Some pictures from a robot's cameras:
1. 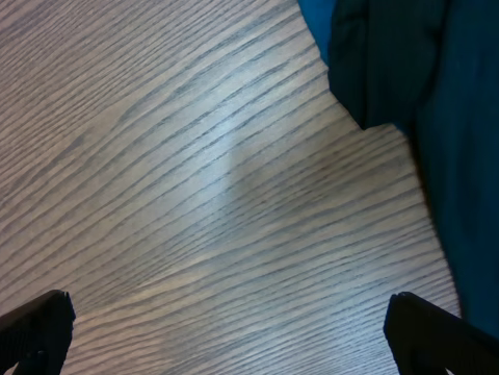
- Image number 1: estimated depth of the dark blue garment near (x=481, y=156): 20.0 cm.
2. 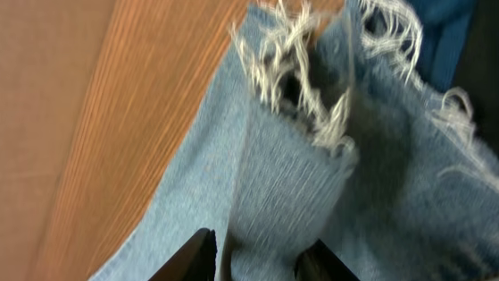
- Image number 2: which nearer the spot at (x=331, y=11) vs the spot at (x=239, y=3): The spot at (x=331, y=11).
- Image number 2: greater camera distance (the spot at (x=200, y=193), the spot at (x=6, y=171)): The spot at (x=6, y=171).
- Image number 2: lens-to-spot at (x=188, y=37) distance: 20.5 cm.
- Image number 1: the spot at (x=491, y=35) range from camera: 18.0 cm.
